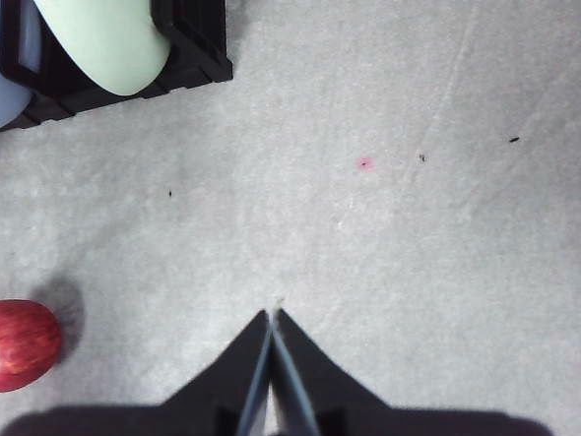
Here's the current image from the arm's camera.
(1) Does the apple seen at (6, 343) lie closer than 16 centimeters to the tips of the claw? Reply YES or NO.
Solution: NO
